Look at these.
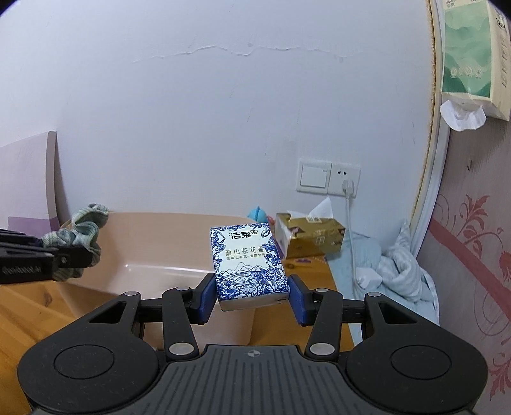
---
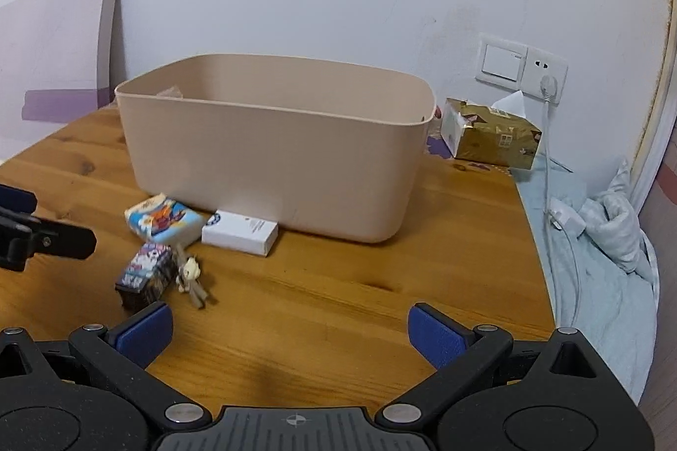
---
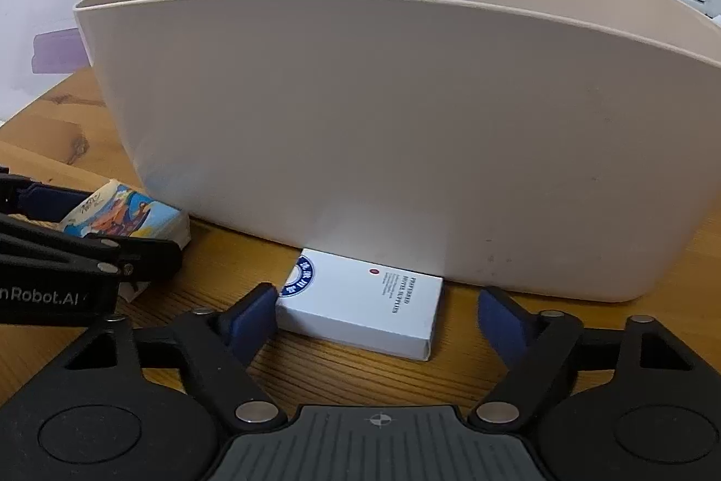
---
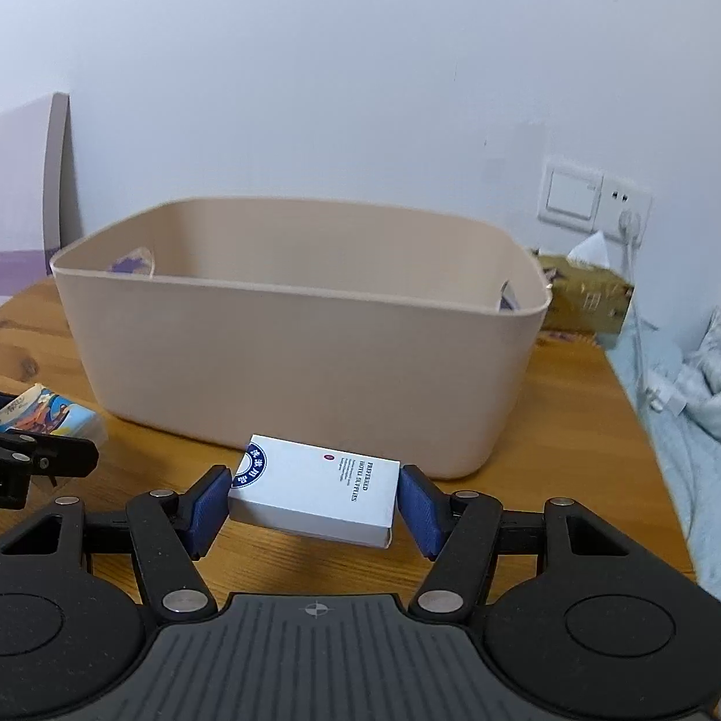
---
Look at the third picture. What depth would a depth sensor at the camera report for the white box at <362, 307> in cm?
14.5 cm
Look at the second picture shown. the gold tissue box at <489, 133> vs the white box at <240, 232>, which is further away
the gold tissue box
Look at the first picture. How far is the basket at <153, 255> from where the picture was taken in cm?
42.3 cm
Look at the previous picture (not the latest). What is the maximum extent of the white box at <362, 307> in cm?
5.8 cm
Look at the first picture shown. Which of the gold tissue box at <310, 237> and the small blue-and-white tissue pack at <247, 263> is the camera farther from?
the gold tissue box
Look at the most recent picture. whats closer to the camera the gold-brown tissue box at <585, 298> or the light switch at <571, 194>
the gold-brown tissue box
